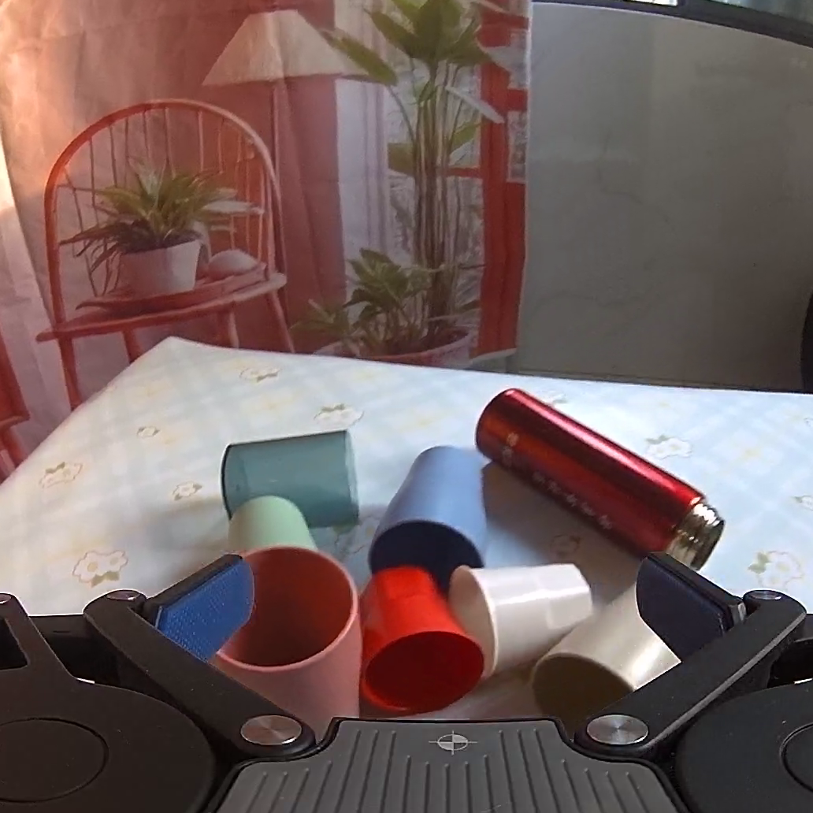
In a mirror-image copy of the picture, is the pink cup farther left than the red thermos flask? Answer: no
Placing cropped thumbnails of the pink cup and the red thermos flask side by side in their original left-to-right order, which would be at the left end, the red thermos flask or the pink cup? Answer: the pink cup
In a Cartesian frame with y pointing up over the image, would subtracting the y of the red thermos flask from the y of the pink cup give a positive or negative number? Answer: negative
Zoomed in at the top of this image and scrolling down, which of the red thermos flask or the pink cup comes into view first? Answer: the red thermos flask
